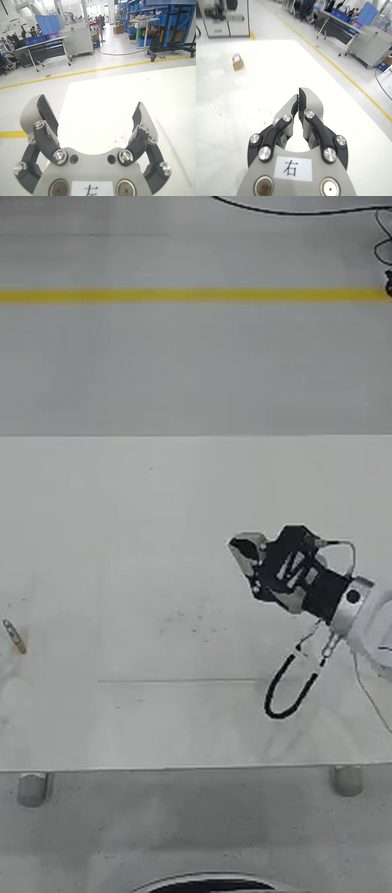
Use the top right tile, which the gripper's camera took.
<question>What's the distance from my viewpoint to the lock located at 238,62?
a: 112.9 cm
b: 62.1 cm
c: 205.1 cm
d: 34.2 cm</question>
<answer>d</answer>
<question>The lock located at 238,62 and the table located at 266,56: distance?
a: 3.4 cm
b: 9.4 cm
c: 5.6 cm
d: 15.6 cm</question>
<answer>d</answer>
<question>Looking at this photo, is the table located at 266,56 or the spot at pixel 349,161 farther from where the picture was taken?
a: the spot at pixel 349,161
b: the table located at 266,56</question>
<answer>b</answer>
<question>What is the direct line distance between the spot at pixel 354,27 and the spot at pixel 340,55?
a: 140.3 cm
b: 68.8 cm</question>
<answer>b</answer>
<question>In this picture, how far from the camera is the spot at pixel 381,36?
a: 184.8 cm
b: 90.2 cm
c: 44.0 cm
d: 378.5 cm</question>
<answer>a</answer>
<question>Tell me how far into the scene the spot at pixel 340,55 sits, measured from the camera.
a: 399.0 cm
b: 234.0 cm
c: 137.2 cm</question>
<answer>b</answer>
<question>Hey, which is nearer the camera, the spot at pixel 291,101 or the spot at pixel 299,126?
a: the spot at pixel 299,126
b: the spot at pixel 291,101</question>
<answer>b</answer>
